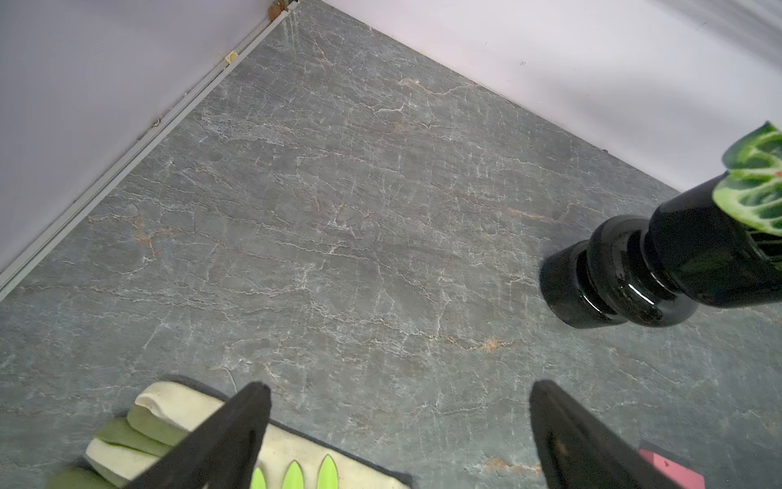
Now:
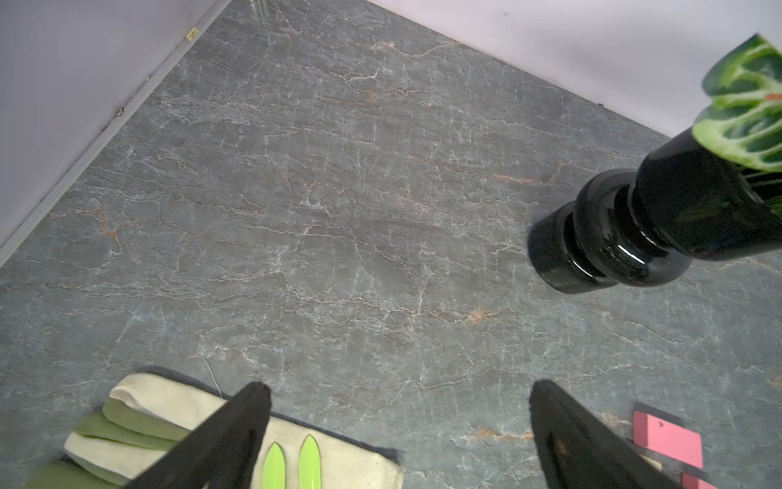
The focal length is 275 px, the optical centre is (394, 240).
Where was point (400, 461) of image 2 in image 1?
[414, 487]
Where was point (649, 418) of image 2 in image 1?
[655, 457]
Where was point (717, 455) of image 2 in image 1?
out of view
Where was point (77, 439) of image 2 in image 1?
[99, 445]
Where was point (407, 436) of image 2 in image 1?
[422, 462]
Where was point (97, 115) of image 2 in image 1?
[137, 124]
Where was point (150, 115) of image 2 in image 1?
[190, 130]
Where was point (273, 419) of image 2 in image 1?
[292, 437]
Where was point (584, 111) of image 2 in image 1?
[591, 155]
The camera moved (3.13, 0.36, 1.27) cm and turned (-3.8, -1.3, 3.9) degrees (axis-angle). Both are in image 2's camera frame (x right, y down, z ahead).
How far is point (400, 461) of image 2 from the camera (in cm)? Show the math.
Same point in image 1: (414, 487)
Lens distortion: small, but non-square pixels can throw off triangulation
Estimated depth ≈ 23.5 cm
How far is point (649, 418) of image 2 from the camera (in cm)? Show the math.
Same point in image 1: (655, 457)
Lens distortion: small, but non-square pixels can throw off triangulation
Estimated depth ≈ 26.7 cm
